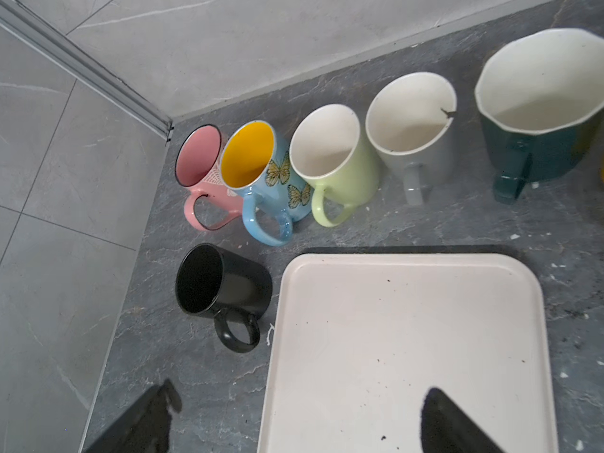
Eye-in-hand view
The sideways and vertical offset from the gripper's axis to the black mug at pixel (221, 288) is 8 cm to the left and 14 cm down.
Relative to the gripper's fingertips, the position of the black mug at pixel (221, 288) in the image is higher.
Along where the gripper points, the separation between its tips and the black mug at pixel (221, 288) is 22 cm.
